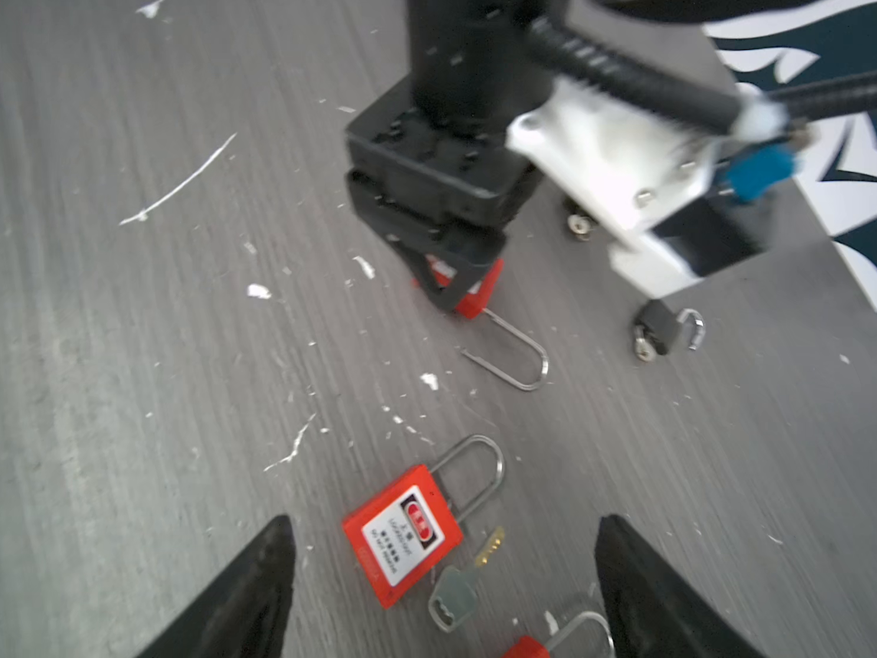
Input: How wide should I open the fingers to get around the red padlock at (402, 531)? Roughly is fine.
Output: 4 cm
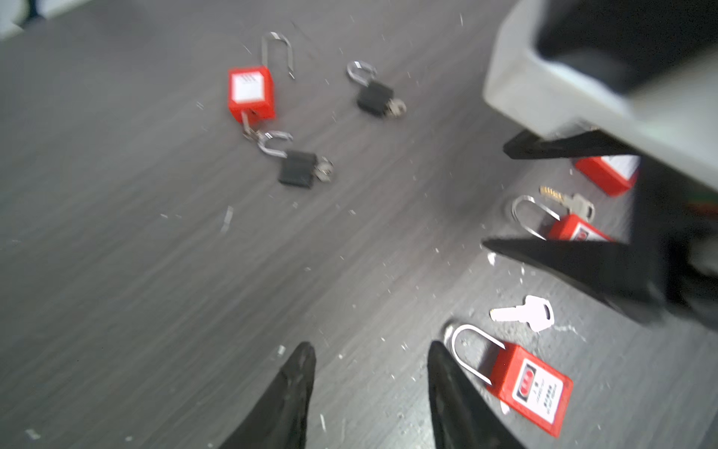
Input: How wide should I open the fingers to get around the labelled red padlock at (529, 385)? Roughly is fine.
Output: 4 cm
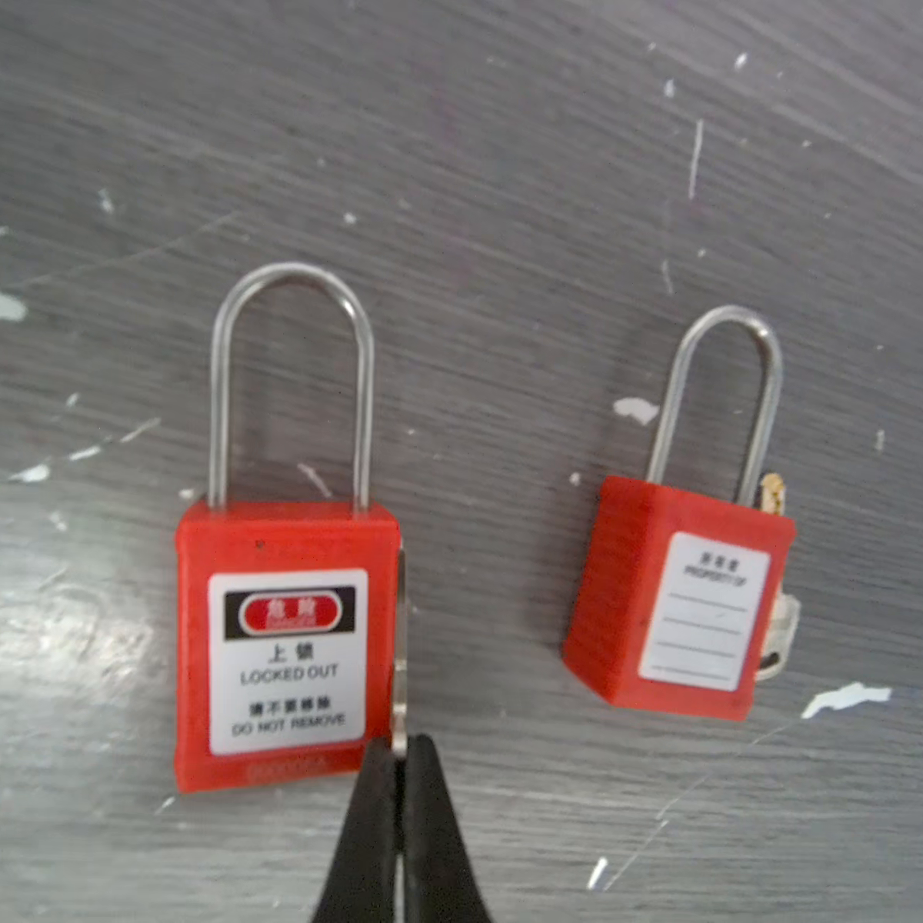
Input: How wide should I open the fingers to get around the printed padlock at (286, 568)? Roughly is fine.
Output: 4 cm
